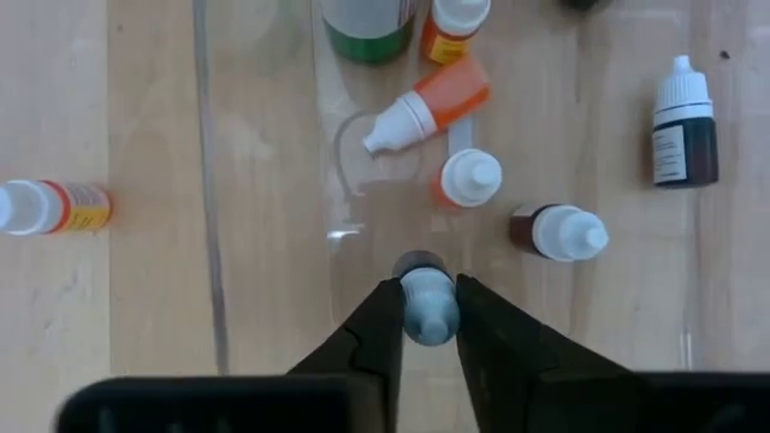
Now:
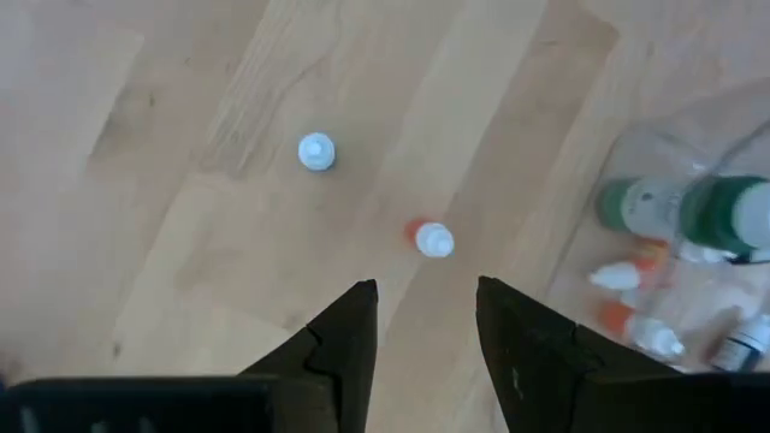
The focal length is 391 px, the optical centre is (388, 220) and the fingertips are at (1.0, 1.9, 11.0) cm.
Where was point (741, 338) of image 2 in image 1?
[668, 117]
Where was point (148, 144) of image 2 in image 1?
out of view
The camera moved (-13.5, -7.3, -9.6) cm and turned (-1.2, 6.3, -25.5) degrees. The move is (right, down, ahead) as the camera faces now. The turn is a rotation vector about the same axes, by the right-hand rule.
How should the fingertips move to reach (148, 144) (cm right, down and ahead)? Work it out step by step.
Match in image 1: out of view, so can't triangulate
Depth by eye ≈ 20.3 cm
Right of the camera = (x - centre x) * depth / focal length = (148 - 388) * 20.3 / 391 = -12.5 cm
Down from the camera = (y - centre y) * depth / focal length = (144 - 220) * 20.3 / 391 = -3.9 cm
Offset = (right, down, depth) - fingertips = (-12.5, -3.9, 20.3) - (1.0, 1.9, 11.0) = (-13.5, -5.8, 9.3) cm
Would the fingertips close on that exact spot? no
